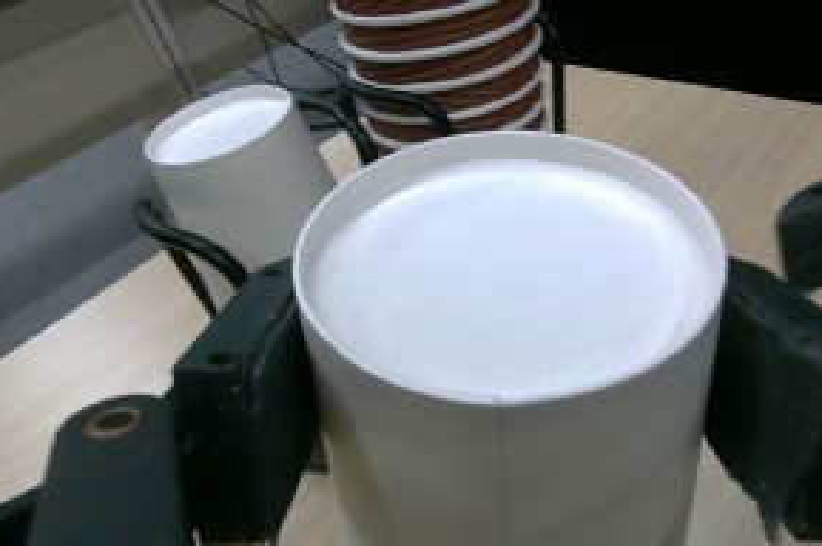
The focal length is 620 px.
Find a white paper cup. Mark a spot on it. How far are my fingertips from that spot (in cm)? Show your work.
Where the fingertips would meet: at (510, 292), depth: about 11.4 cm
White paper cup: at (510, 257), depth: about 8.6 cm
Ahead = object depth - fingertip depth = 8.6 - 11.4 = -2.8 cm
Right of the fingertips: about -0.2 cm
Down from the fingertips: about -0.7 cm
Distance = sqrt(ahead^2 + right^2 + down^2) = sqrt((-2.8)^2 + (-0.2)^2 + (-0.7)^2) = 2.9 cm
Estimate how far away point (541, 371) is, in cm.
7.1
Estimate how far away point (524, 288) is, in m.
0.08
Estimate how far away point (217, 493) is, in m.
0.07
